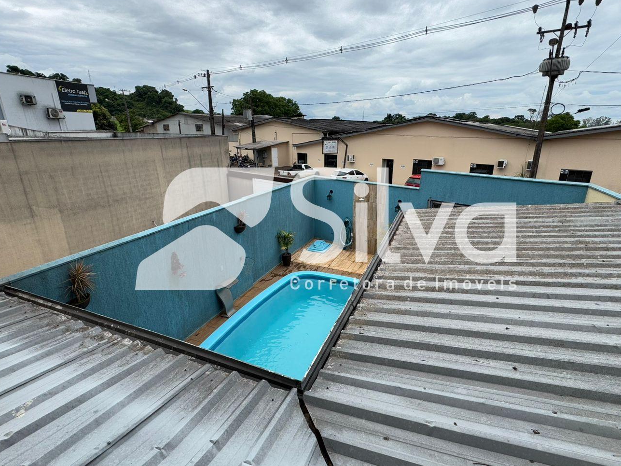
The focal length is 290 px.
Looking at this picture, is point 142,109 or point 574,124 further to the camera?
point 142,109

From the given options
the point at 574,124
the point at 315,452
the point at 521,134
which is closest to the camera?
the point at 315,452

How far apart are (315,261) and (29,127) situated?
18.6 metres

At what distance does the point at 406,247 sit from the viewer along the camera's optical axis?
388 centimetres

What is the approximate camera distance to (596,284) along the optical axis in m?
2.39

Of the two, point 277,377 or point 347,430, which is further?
point 277,377

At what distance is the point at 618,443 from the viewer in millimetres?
1280

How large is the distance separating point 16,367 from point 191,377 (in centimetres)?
113

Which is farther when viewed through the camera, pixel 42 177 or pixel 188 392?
pixel 42 177

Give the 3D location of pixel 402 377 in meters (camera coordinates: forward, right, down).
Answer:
(1.80, 0.58, 0.89)

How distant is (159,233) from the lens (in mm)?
5247

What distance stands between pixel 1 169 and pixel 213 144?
6966 mm

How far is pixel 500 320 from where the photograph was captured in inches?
84.1

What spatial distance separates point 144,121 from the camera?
3779cm

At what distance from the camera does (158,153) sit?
390 inches

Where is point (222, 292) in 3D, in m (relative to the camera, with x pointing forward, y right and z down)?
(6.90, -2.01, 1.37)

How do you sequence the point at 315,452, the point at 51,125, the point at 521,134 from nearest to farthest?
the point at 315,452
the point at 521,134
the point at 51,125

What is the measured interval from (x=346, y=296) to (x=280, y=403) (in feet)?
21.3

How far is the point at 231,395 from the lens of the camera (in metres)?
1.70

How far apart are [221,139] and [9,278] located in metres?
10.3

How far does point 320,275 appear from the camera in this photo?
8.46m

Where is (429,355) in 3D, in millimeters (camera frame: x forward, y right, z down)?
(1927, 801, 816)

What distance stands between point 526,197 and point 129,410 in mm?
7830
